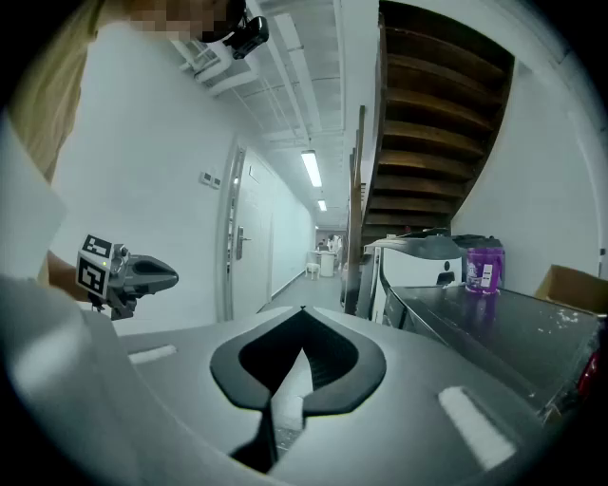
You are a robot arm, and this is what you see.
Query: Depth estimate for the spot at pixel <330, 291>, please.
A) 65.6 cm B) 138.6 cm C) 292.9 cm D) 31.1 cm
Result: C
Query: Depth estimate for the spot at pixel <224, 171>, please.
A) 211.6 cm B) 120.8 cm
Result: B
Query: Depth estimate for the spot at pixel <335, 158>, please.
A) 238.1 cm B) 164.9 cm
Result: A
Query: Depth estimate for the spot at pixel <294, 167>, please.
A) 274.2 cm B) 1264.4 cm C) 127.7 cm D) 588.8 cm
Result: A
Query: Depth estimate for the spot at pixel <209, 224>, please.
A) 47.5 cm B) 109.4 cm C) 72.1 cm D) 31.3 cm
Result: B
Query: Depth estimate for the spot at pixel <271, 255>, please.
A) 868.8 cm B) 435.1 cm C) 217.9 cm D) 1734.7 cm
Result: C
